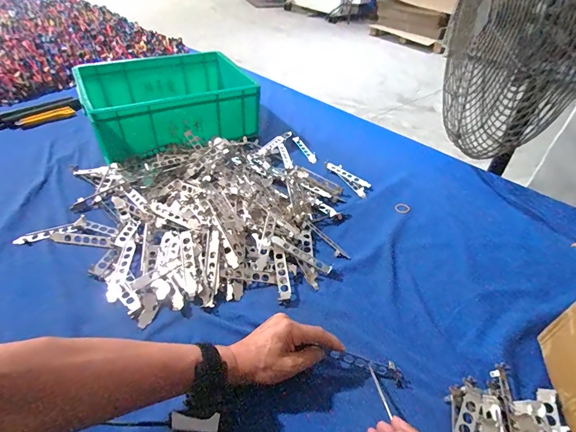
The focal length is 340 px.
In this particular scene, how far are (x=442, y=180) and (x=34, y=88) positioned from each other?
133.3 cm

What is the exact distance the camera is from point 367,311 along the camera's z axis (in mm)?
529

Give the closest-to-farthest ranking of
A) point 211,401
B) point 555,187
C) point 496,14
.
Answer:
point 211,401 < point 496,14 < point 555,187

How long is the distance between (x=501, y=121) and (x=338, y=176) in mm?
377

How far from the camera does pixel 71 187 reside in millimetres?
738

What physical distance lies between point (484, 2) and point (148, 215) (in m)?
0.80

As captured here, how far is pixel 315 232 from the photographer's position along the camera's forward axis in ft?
2.15

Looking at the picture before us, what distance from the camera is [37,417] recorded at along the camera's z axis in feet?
0.90

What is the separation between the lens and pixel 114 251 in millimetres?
592

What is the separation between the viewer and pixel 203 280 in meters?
0.54

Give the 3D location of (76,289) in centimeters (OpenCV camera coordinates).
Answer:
(-33.7, 11.7, 53.6)

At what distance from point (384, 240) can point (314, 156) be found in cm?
33.0

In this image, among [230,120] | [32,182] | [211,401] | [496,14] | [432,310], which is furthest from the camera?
[230,120]

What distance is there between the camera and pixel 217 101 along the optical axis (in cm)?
83.8

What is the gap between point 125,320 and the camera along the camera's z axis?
0.50m

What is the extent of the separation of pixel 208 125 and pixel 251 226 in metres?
0.37

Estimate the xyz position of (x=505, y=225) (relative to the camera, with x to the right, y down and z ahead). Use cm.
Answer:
(46.9, 2.0, 72.2)

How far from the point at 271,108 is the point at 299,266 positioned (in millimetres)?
705

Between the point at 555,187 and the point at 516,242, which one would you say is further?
the point at 555,187

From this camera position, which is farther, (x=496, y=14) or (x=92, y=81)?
(x=92, y=81)

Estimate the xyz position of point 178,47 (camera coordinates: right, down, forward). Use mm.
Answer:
(-491, -756, 1500)

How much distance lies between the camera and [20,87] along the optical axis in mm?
1109

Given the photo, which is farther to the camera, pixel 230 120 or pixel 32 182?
pixel 230 120
